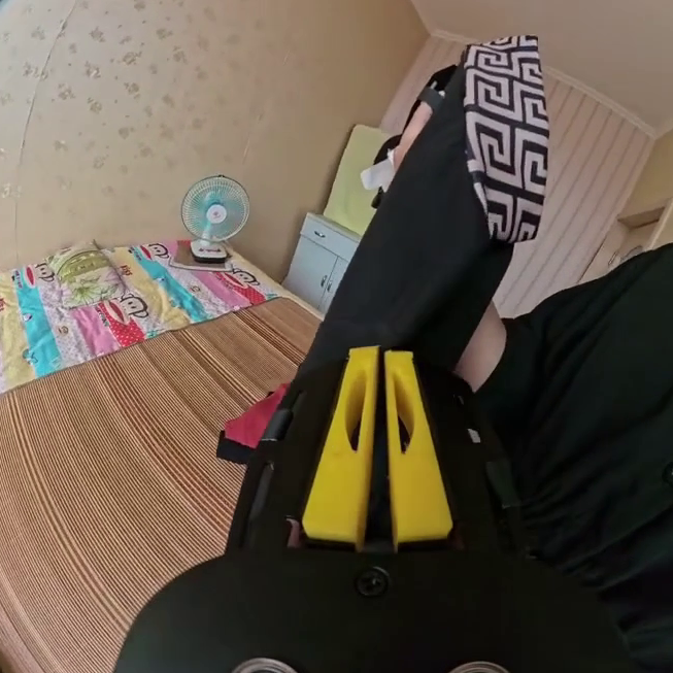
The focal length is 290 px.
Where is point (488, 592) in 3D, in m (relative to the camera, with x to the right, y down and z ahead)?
(0.027, 0.049, 0.037)

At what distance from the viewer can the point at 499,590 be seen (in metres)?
0.036

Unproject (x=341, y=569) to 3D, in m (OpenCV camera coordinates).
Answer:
(-0.001, 0.045, 0.046)

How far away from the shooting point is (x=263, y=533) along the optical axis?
0.193 feet

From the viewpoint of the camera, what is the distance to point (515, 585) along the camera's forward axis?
0.118 feet

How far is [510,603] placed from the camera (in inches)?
1.31

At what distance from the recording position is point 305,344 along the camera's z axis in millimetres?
1366

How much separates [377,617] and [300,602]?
1.5 cm

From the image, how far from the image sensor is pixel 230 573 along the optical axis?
46 mm

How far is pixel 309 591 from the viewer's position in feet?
0.139

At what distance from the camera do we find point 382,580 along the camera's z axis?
0.044 m

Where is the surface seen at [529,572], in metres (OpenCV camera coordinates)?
(0.037, 0.048, 0.037)

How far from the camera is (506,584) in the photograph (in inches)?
1.45
